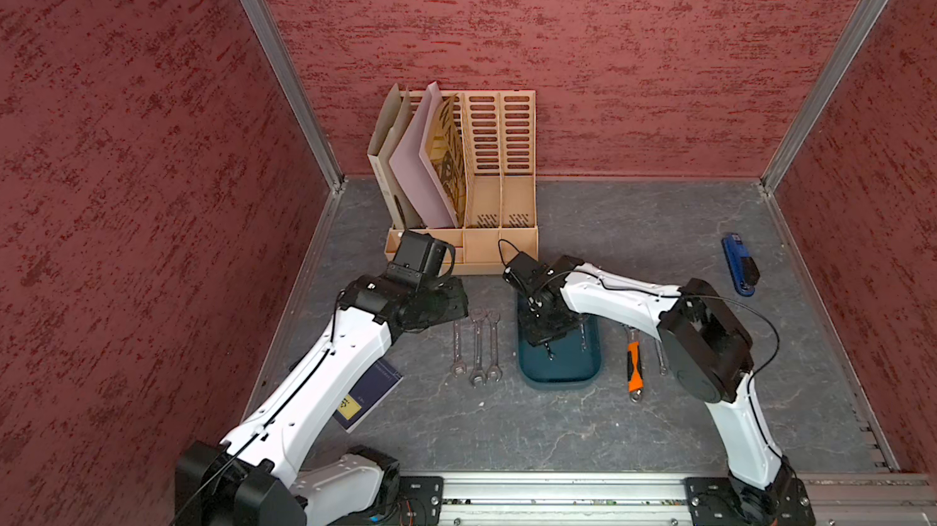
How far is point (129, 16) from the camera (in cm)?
63.4
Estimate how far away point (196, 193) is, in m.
0.76
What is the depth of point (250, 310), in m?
0.90
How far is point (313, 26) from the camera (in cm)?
94.3
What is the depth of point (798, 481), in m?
0.77
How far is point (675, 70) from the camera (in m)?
1.01
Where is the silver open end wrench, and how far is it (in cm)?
(494, 371), 89.7 cm
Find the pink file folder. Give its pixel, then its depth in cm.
(420, 184), 95.0 cm
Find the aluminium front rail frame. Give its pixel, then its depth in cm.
(490, 521), 74.6 cm
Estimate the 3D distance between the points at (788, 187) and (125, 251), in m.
1.38
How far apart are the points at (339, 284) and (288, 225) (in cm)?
18.6
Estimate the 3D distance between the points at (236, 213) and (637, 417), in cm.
84.2
